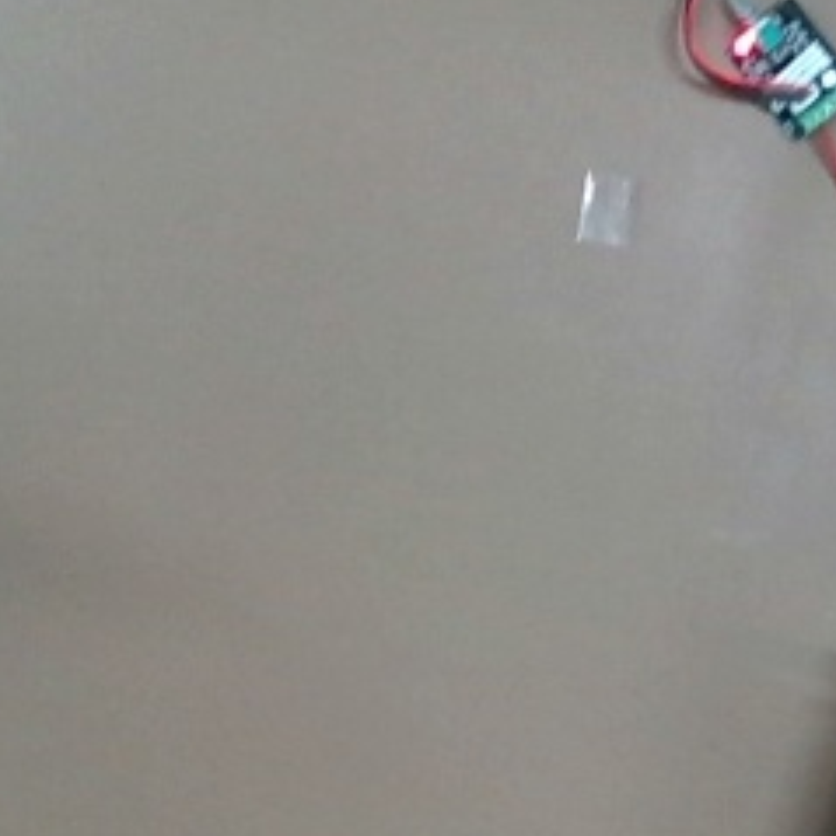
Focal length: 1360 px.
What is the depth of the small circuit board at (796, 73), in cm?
56.6
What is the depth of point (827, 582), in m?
0.610
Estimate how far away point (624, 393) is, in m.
0.590
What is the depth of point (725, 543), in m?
0.604
